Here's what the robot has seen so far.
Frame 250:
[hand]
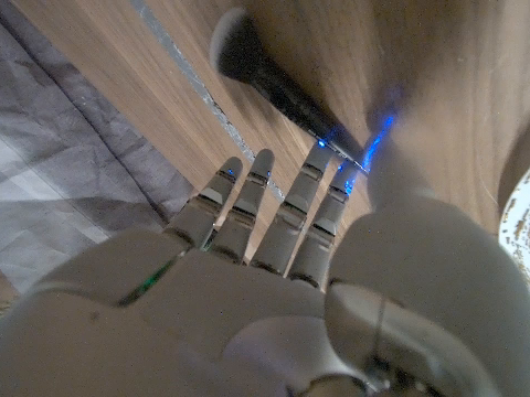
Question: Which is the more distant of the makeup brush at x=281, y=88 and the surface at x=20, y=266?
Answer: the surface at x=20, y=266

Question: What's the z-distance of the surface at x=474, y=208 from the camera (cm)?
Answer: approximately 13.6 cm

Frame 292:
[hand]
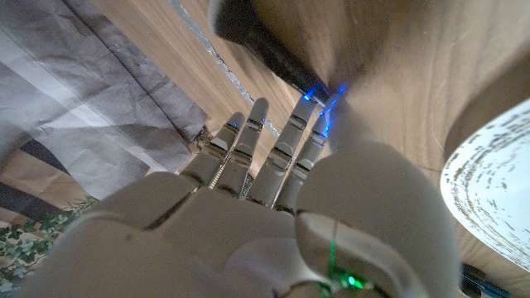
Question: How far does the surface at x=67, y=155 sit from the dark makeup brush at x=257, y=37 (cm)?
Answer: approximately 42.3 cm

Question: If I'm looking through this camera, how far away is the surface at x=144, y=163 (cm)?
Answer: approximately 40.2 cm

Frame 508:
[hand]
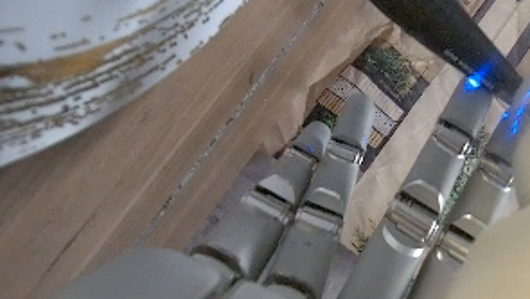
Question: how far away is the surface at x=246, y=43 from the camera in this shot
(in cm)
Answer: approximately 28.8 cm

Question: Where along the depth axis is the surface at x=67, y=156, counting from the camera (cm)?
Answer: approximately 18.0 cm

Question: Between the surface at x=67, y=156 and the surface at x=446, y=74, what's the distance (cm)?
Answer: approximately 66.4 cm

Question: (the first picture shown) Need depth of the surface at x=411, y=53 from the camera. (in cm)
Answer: approximately 9.9 cm

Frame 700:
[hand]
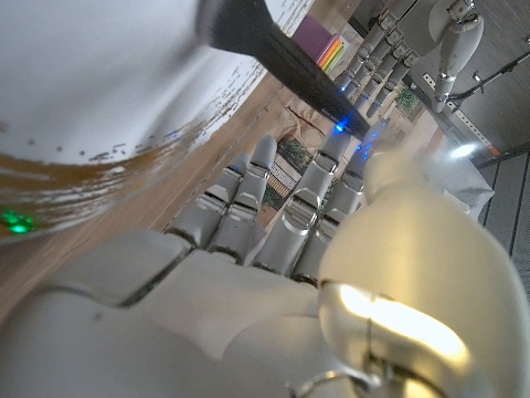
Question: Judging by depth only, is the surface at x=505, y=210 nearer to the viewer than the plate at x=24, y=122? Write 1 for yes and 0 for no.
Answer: 0

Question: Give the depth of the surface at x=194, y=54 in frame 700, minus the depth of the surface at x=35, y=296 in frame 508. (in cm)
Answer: -11.6 cm

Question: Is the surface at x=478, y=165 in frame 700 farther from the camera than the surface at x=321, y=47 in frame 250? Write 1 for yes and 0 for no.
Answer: 1

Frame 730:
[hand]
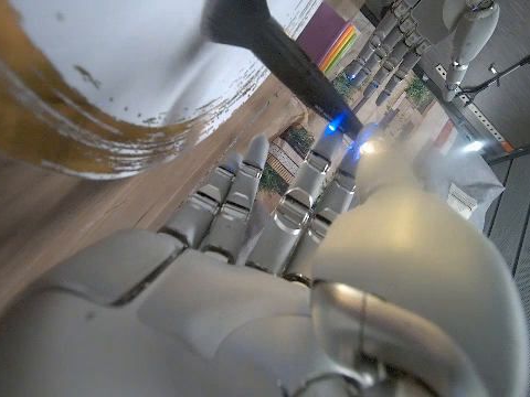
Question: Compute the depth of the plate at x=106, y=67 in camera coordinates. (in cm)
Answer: approximately 8.2 cm

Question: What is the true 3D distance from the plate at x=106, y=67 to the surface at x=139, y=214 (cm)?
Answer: approximately 17.2 cm

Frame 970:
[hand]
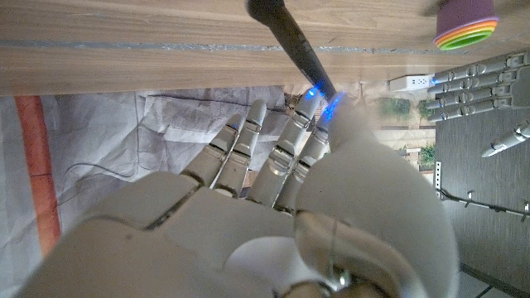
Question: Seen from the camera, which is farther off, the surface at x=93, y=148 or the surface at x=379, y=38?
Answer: the surface at x=93, y=148

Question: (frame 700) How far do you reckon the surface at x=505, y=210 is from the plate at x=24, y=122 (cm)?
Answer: approximately 237.0 cm

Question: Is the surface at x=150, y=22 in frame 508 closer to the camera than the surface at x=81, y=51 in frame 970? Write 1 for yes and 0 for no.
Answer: 1

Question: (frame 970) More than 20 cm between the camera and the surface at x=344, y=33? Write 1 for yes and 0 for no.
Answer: 1

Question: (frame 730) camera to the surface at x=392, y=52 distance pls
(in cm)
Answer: approximately 38.7 cm

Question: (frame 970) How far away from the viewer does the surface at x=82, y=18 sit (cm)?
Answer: approximately 19.7 cm

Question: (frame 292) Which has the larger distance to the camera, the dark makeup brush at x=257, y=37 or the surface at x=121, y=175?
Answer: the surface at x=121, y=175

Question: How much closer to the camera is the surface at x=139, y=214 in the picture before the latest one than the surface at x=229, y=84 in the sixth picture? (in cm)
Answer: 28.9 cm

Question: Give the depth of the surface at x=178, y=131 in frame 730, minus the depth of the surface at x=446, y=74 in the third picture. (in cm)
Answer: -54.4 cm

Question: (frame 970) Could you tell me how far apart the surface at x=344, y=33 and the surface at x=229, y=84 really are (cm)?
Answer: approximately 31.8 cm

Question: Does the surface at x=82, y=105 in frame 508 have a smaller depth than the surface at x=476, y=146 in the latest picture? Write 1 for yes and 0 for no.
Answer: 1

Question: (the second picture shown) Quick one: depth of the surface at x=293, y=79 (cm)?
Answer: approximately 13.6 cm

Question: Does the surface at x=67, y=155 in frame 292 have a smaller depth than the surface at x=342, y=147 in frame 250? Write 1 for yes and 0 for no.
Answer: 0

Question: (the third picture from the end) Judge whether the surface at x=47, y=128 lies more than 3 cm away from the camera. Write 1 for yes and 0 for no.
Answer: 1

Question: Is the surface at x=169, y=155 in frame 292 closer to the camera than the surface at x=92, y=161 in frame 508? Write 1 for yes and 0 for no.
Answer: 0

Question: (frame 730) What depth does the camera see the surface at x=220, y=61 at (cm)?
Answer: approximately 15.0 cm

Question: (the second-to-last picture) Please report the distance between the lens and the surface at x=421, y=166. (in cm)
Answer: approximately 86.7 cm

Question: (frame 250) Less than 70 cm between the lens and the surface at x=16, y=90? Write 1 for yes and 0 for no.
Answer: 1

